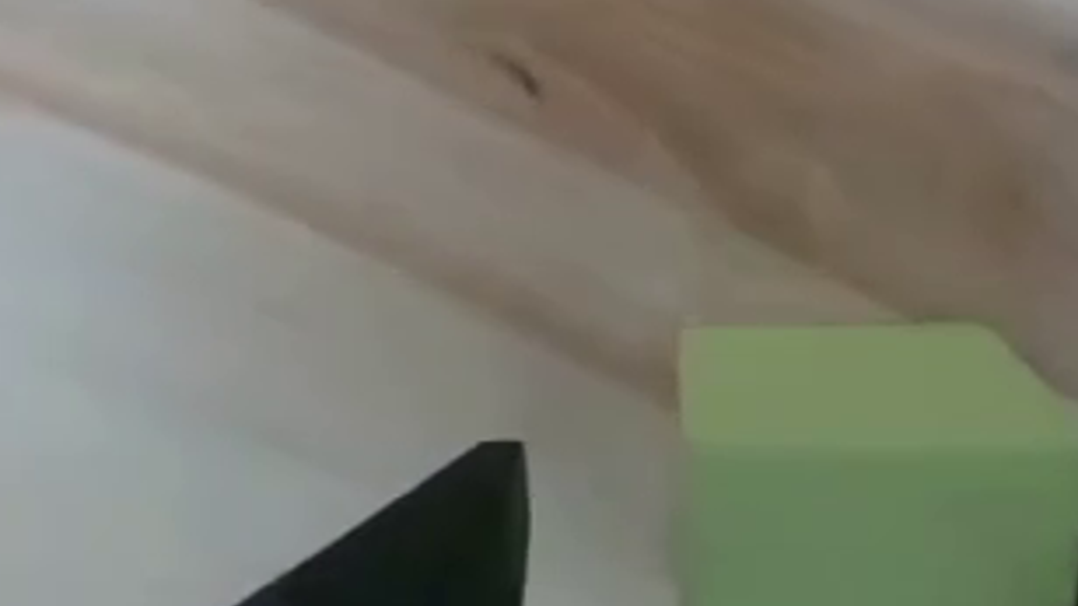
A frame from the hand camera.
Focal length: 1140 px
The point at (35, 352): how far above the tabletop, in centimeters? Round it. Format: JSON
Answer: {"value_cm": 0}
